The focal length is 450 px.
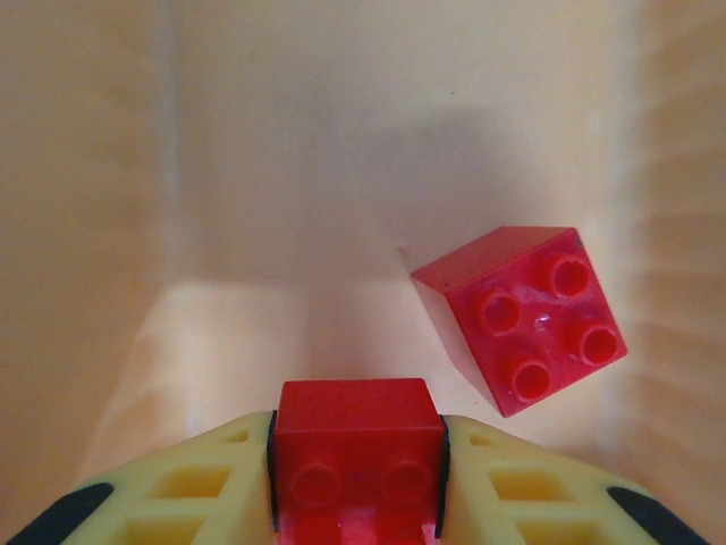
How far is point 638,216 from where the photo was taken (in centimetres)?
13.1

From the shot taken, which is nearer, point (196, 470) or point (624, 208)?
point (196, 470)

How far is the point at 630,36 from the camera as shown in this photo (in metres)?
0.124

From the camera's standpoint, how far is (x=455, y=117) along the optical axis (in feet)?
0.418

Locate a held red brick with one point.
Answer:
(357, 426)

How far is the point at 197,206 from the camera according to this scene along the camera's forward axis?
0.408 ft

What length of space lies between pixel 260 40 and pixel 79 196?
0.066 metres

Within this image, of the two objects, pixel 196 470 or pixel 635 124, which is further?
pixel 635 124

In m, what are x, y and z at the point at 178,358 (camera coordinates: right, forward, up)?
(-0.050, 0.126, -0.023)

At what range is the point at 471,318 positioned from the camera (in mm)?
95

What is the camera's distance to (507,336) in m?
0.095

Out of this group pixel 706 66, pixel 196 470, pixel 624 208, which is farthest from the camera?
pixel 624 208

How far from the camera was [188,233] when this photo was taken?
0.409 feet

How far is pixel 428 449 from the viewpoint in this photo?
78 mm

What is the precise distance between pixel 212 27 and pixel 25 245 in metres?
0.079

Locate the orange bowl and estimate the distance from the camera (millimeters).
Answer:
(228, 170), 126 millimeters

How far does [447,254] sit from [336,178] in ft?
0.128

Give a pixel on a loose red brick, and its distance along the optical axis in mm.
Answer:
(521, 317), 93 mm

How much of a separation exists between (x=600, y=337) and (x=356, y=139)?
3.17 inches

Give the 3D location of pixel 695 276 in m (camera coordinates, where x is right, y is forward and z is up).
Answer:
(0.091, 0.119, 0.000)
